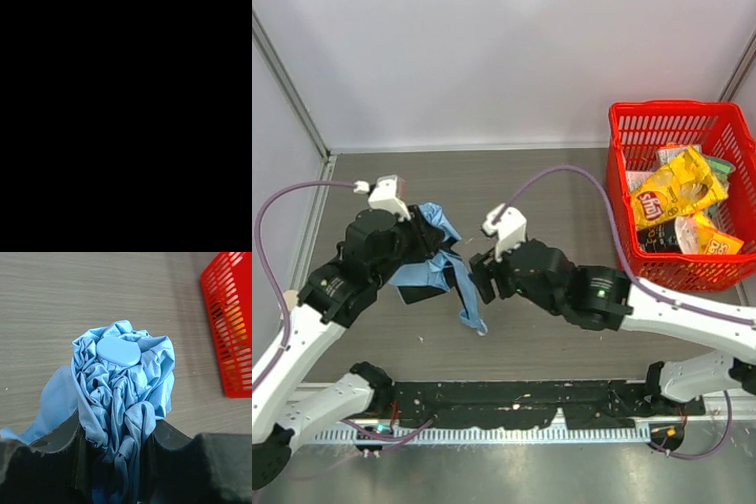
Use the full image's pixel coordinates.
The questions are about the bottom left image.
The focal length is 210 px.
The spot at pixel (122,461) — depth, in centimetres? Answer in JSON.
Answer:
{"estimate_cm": 8.8}
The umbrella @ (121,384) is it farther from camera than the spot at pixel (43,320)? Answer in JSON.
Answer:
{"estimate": false}
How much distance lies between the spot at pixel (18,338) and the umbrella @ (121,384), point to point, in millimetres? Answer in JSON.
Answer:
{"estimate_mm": 359}
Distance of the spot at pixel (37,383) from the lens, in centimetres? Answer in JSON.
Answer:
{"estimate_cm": 38.0}
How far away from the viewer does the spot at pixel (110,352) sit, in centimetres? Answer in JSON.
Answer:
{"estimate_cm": 10.4}
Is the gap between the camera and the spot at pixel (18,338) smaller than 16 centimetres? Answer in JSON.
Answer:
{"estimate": false}
